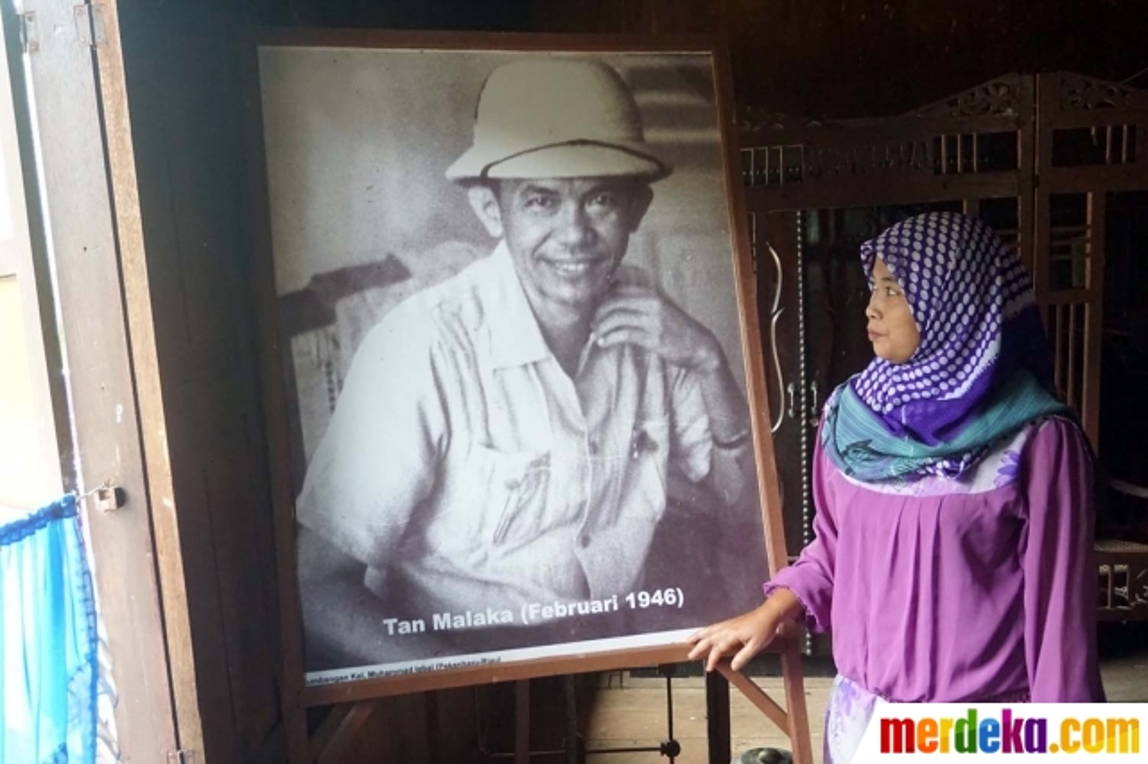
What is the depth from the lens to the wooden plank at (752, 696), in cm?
125.8
